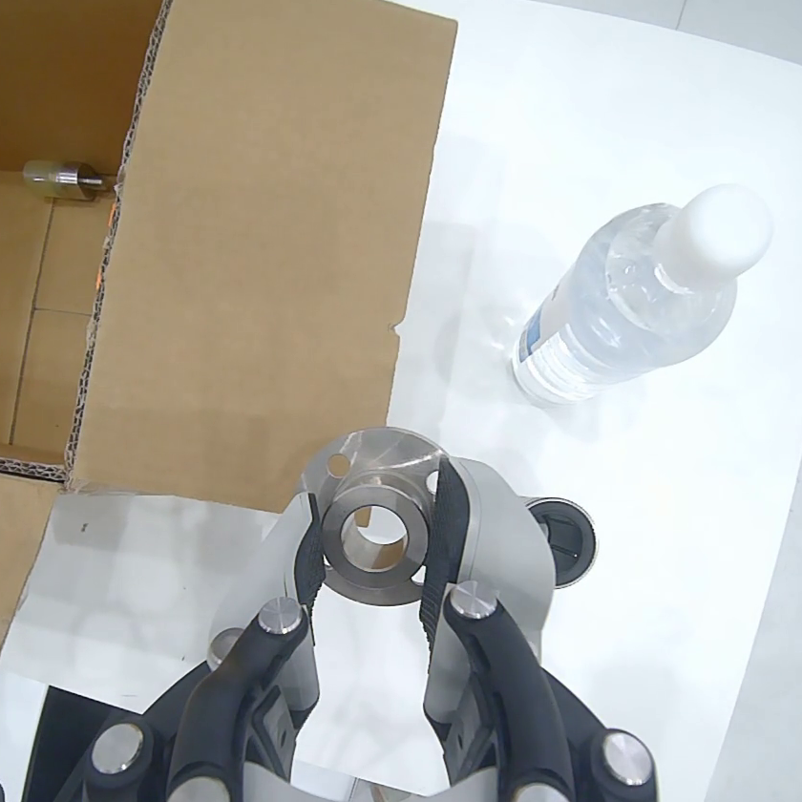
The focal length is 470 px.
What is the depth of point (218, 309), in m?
0.18
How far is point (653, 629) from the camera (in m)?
0.32
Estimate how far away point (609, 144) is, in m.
0.32
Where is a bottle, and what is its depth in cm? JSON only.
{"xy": [647, 292], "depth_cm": 17.2}
